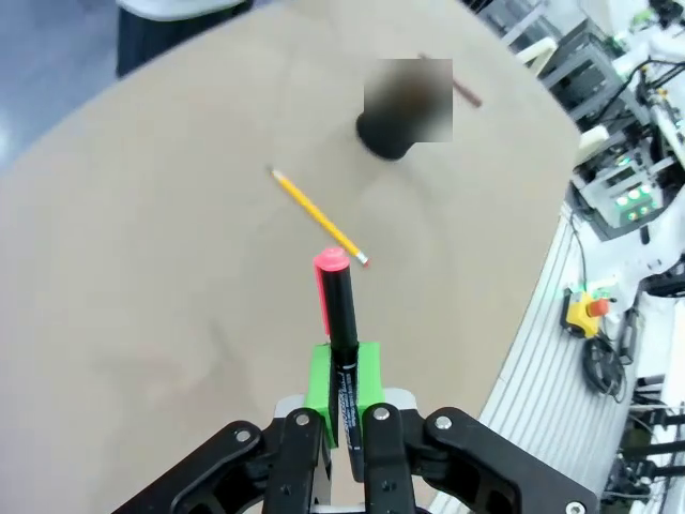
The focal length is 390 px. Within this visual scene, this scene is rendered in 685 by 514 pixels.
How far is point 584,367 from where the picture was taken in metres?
0.751

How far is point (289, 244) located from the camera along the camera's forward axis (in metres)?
0.414

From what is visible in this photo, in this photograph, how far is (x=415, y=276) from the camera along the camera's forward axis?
1.538ft

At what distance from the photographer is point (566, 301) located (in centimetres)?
78.0

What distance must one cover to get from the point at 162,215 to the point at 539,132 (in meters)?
0.716

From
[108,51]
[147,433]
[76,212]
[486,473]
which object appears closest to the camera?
[486,473]

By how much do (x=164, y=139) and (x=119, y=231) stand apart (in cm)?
11.7

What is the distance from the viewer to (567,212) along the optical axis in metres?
0.891

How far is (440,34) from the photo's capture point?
25.91 inches

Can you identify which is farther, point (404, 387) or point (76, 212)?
point (404, 387)

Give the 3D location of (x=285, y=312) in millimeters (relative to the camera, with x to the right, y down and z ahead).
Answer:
(-59, 49, 392)

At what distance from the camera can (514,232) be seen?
1.866 ft

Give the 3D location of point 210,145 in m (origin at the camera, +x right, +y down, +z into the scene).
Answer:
(-0.150, -0.135, 0.408)

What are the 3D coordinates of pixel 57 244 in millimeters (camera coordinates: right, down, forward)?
(-284, -19, 313)

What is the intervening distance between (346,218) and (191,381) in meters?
0.248

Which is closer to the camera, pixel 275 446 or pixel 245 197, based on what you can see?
pixel 275 446

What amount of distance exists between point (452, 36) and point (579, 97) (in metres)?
2.333

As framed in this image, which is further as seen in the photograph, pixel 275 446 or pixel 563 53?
pixel 563 53

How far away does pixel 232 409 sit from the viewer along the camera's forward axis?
34.2cm

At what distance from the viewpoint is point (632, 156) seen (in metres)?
1.993

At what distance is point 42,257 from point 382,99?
418mm

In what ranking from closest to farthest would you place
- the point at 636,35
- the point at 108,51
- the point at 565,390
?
the point at 565,390 → the point at 108,51 → the point at 636,35

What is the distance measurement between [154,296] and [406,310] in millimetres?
277
